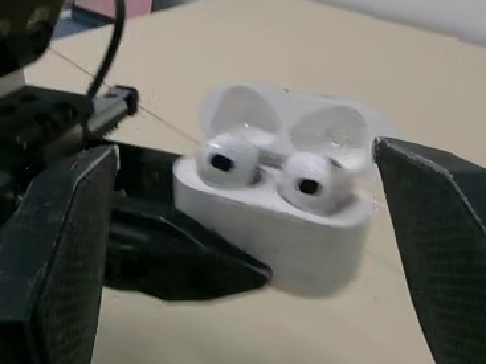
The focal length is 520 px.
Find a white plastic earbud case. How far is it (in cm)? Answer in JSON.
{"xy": [311, 250], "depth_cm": 12.9}
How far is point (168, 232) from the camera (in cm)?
13.7
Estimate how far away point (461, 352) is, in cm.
7.1
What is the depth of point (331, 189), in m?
0.125
